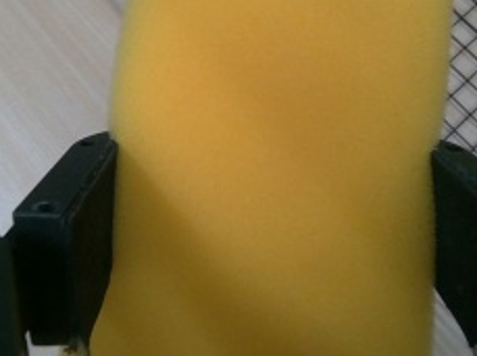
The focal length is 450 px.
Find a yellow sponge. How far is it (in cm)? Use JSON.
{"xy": [284, 51], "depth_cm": 8.3}
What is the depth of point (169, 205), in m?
0.084
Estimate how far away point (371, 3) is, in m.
0.082
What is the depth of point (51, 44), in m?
0.251
